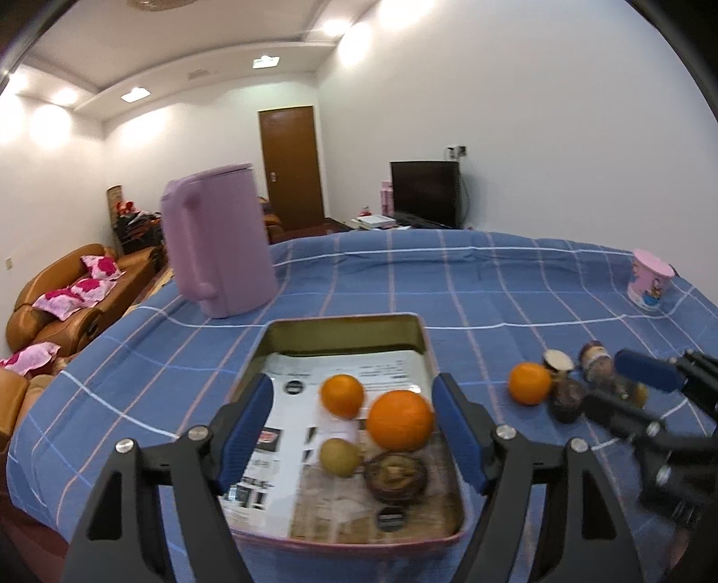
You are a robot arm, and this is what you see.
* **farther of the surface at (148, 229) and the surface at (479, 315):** The surface at (148, 229)
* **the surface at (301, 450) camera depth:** 18.1 centimeters
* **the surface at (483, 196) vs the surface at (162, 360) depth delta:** 115.2 centimeters
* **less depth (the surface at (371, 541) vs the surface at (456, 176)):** The surface at (371, 541)
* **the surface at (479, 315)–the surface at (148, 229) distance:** 398.8 centimeters
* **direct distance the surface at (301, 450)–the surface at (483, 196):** 169.8 centimeters
